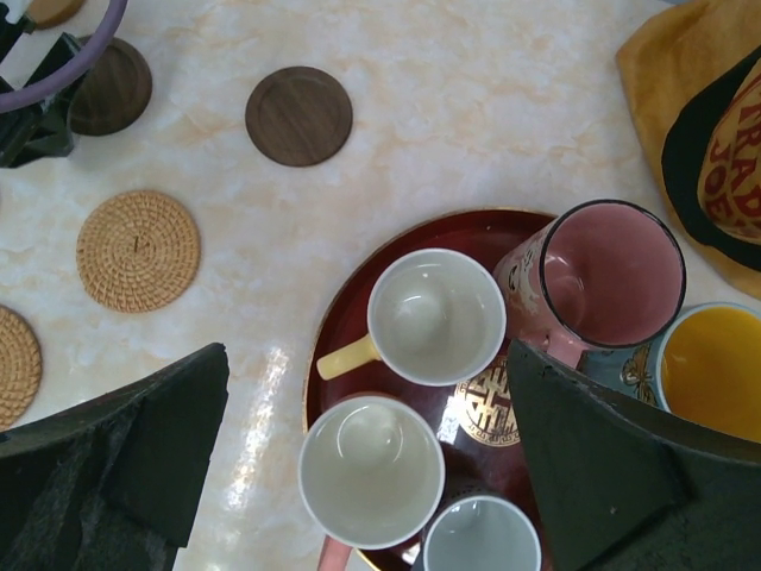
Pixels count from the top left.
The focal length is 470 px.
Would the woven coaster at pixel (x=19, y=347) be left of centre in a horizontally flipped copy of this image? no
If the woven coaster at pixel (x=19, y=347) were shoved to the left across the picture, would it head toward the middle or the edge? the edge
